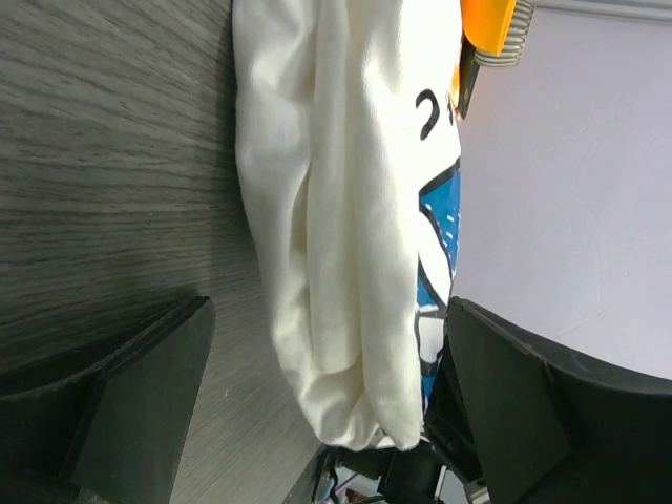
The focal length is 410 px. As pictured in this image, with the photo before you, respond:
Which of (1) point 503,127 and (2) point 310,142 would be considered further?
(1) point 503,127

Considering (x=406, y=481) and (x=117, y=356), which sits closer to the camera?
(x=117, y=356)

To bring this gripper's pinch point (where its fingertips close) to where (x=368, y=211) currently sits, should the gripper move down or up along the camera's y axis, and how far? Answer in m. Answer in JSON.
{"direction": "up", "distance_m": 0.031}

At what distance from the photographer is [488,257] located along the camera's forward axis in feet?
2.574

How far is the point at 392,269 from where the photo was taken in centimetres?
13.2

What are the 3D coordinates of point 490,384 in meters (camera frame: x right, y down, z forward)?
(0.041, 0.035, 0.108)

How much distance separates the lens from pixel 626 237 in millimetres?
715

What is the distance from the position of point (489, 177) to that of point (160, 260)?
0.757m

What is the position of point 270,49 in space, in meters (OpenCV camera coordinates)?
(-0.020, -0.062, 0.125)

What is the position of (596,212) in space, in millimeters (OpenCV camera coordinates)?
(464, -74, 729)

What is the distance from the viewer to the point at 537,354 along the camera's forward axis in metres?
0.090

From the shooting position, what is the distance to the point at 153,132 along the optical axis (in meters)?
0.108

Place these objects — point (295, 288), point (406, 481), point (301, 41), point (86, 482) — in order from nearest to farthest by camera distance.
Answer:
point (86, 482) < point (301, 41) < point (295, 288) < point (406, 481)

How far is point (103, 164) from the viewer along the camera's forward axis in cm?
9.6

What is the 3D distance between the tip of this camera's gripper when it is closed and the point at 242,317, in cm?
5.7

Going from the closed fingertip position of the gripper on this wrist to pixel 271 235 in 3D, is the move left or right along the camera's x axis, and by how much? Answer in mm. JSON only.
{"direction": "left", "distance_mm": 19}

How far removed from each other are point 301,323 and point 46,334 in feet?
0.257

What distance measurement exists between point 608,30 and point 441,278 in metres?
0.768

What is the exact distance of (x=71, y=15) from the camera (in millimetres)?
80

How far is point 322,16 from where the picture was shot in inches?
4.79

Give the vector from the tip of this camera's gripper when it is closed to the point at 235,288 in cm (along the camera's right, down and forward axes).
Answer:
(-4.0, -0.4, 2.5)

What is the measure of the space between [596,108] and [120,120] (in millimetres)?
845

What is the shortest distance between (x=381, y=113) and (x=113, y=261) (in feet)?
0.277

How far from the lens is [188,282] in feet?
0.465

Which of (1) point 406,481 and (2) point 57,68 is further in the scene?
(1) point 406,481

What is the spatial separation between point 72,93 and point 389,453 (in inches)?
21.50

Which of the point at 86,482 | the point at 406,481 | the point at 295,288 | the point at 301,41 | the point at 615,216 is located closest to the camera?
the point at 86,482
